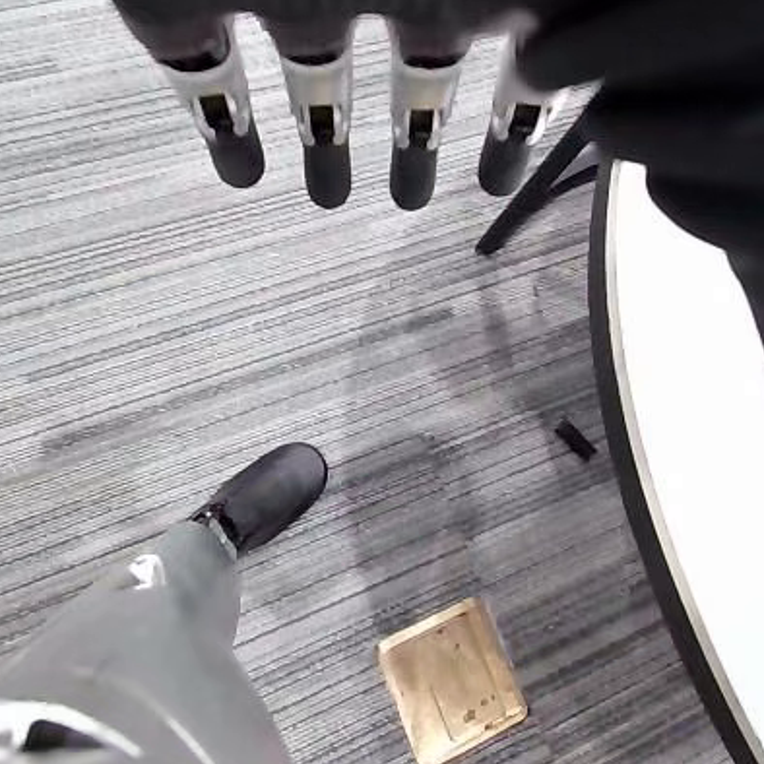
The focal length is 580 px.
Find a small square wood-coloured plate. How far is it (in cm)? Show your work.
Pixel: (452, 683)
Edges: (396, 705), (509, 659)
Size in pixels = sqrt((509 - 396)^2 + (705 - 659)^2) = 122 px
Real size ≈ 10.9 cm
Distance from the camera = focal length * real size / size in pixels = 580 * 10.9 / 122 = 51.8 cm
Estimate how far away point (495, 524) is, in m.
0.565
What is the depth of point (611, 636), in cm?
54.9
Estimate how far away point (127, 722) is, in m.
0.140
